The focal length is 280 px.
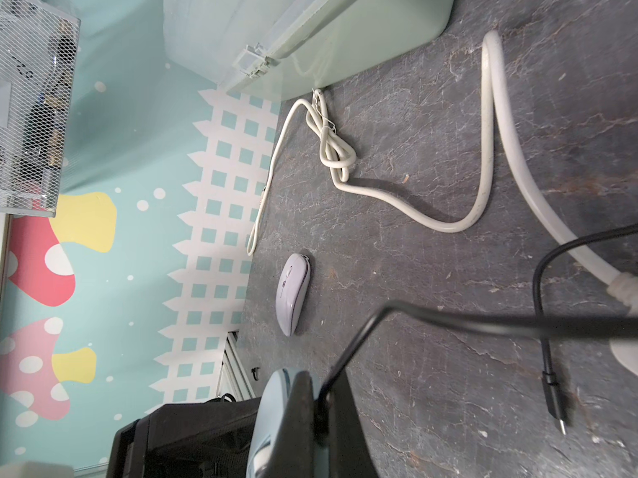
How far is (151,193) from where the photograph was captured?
558mm

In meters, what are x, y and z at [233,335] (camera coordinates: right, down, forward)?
(-0.206, 0.218, 0.680)

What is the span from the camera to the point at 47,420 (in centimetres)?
54.2

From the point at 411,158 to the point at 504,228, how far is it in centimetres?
10.4

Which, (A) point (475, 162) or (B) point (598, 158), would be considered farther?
(A) point (475, 162)

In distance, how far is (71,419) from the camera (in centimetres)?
56.2

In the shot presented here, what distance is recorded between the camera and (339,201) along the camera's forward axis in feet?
1.157

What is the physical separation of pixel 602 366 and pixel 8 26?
0.613m

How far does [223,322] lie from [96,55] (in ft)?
1.790

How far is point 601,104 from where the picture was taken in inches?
6.03

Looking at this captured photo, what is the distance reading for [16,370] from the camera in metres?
0.505

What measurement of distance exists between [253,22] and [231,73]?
0.161 meters

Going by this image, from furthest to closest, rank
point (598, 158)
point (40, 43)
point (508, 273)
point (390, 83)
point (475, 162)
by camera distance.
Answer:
point (40, 43) → point (390, 83) → point (475, 162) → point (508, 273) → point (598, 158)

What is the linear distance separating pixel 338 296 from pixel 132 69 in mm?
538

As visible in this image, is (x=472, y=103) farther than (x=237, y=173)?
No

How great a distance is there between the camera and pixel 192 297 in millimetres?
632

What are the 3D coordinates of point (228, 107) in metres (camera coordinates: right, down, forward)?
(-0.194, -0.264, 0.600)

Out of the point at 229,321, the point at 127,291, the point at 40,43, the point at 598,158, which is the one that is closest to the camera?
the point at 598,158

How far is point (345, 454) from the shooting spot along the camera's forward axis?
6.2cm

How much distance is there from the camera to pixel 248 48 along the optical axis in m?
0.315

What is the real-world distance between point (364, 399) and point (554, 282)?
0.188 meters

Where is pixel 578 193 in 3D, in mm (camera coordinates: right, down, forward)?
(144, -24, 157)
